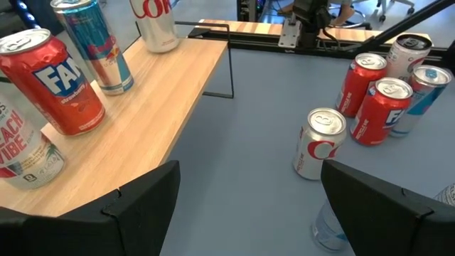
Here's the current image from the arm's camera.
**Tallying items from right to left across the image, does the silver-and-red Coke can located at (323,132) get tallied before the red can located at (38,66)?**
Yes.

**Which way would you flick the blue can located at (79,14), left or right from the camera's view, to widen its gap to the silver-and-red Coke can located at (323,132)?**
Left.

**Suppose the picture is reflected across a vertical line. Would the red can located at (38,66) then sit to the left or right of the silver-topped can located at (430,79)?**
Right.

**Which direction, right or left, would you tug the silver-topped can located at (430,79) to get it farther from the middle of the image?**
Right.

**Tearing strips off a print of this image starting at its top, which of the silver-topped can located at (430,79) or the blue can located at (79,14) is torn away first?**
The blue can.

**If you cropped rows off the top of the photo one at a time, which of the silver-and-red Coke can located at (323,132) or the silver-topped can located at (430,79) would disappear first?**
The silver-topped can.

